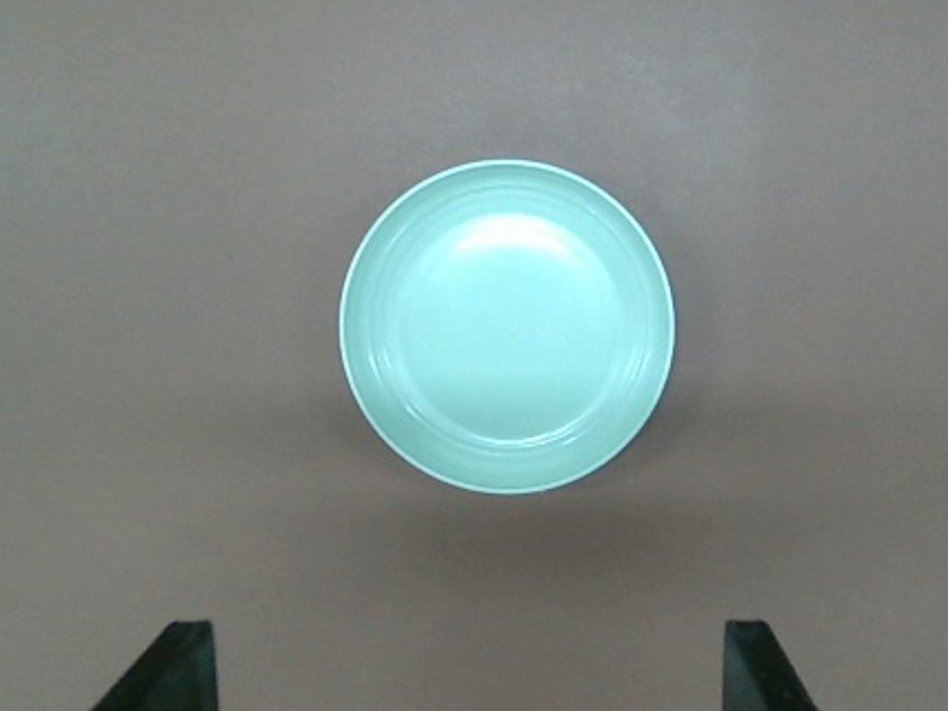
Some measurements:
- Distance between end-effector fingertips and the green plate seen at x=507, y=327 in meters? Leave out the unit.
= 0.368
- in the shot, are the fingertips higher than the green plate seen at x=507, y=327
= no
